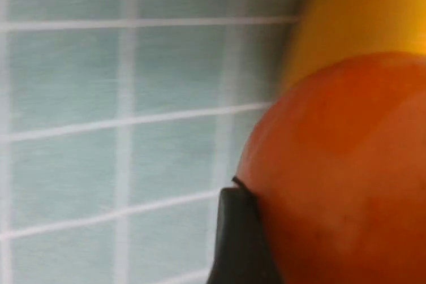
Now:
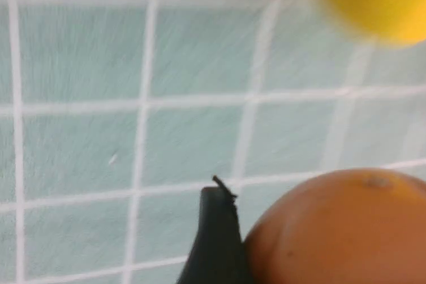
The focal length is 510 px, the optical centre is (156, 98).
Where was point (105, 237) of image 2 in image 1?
hidden
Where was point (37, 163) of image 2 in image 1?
hidden
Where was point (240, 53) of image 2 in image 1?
hidden
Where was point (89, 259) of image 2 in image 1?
out of view
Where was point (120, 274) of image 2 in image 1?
out of view
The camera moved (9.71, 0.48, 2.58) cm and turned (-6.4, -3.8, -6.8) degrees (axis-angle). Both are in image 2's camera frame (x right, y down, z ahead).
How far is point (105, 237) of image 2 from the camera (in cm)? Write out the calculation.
Same point in image 1: hidden, so can't triangulate
Depth ≈ 24.6 cm
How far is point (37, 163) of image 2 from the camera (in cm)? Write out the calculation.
Same point in image 1: hidden, so can't triangulate
Depth ≈ 21.9 cm
